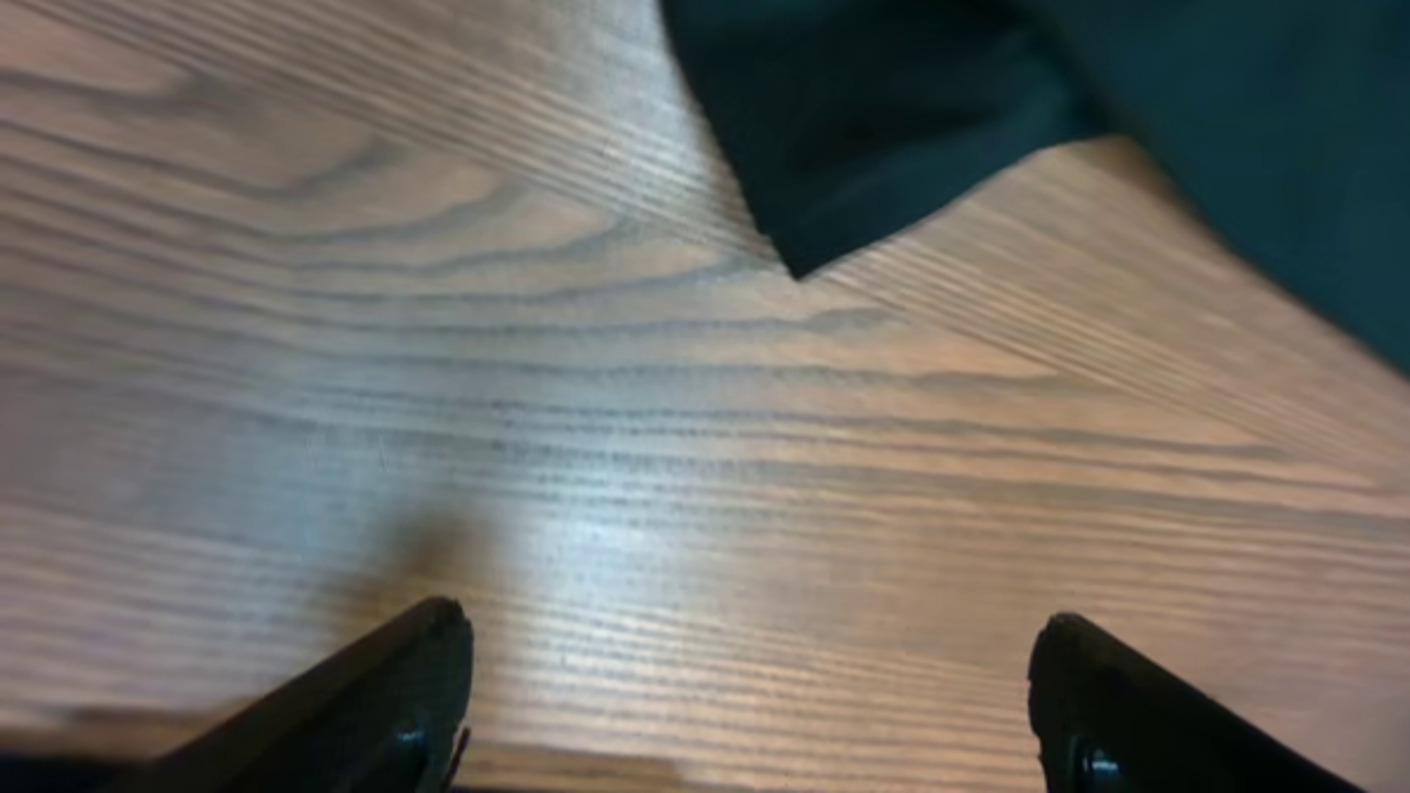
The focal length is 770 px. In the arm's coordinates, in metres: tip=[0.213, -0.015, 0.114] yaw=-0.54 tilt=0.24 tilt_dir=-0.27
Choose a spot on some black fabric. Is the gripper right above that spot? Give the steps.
Black fabric: pixel (1298, 64)
Where the gripper would land: (645, 312)
Offset right in the picture: about 0.202 m
Offset up in the picture: about 0.068 m
Picture right, in the arm's axes = (cos(yaw), sin(yaw)) = (cos(-0.54), sin(-0.54)) = (0.858, -0.514)
Picture up, in the arm's axes = (-sin(yaw), cos(yaw)) = (0.514, 0.858)
Move = offset right * picture right + offset up * picture up = 0.202 * (0.858, -0.514) + 0.068 * (0.514, 0.858) = (0.208, -0.045) m
New position = tip + move = (0.213, -0.015) + (0.208, -0.045) = (0.421, -0.060) m
Length of the move = sqrt(0.208^2 + (-0.045)^2) = 0.213 m
Lined up (within 0.02 m)? 0.213 >= 0.02, so no
